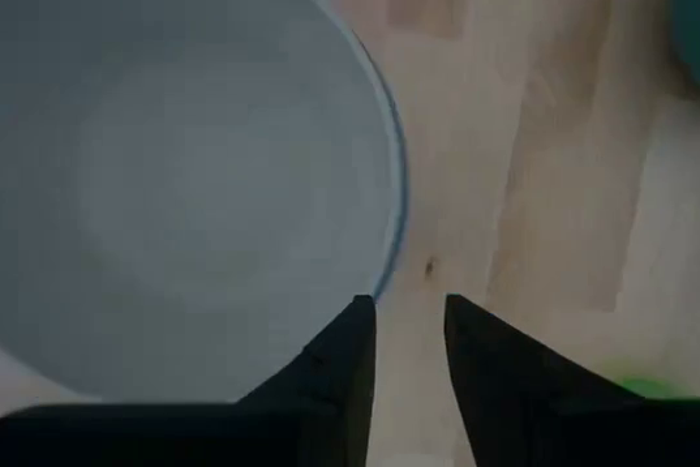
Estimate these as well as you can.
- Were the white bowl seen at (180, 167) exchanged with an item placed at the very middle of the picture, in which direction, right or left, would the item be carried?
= left
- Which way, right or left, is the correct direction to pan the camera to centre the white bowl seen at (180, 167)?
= left
